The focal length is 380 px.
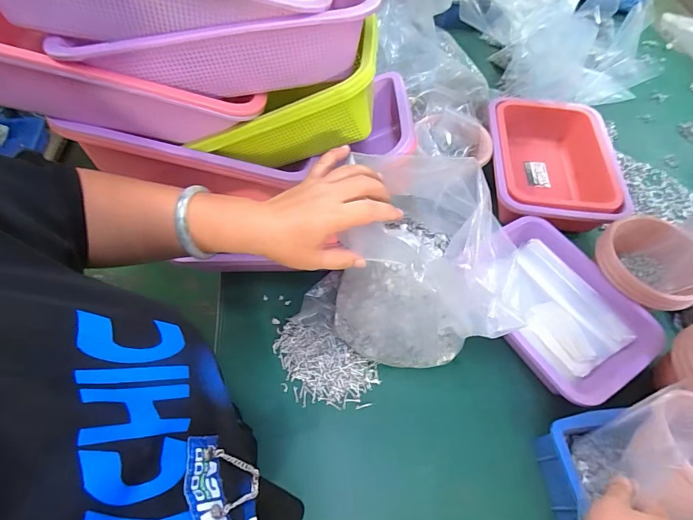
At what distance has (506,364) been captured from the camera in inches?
22.96

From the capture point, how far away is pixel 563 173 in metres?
0.760

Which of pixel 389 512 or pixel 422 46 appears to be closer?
pixel 389 512

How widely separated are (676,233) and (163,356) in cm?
70.4

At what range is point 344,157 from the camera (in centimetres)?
37.9

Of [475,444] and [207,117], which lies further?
[475,444]

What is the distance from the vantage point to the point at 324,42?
0.346m

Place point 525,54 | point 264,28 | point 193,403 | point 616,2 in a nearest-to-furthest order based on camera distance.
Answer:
point 193,403 < point 264,28 < point 525,54 < point 616,2

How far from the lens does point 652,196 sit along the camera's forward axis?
0.754m

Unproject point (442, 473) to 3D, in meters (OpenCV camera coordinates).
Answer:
(0.128, 0.283, 0.508)

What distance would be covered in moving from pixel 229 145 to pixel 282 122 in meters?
0.069

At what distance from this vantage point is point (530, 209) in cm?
63.7

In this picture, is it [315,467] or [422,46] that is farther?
[422,46]

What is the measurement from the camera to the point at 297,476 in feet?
1.636

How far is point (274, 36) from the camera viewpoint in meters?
0.331

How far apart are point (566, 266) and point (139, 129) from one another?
0.628m

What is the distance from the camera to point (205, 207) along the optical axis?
1.109 ft

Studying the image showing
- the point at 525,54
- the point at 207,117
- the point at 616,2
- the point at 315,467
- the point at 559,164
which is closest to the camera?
the point at 207,117

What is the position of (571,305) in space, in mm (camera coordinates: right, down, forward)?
(358, 72, 610)

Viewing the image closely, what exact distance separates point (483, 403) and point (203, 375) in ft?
1.482

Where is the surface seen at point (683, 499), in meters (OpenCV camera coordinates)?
(0.333, 0.237, 0.379)

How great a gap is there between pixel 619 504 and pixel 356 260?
0.314m

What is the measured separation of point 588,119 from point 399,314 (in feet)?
1.925
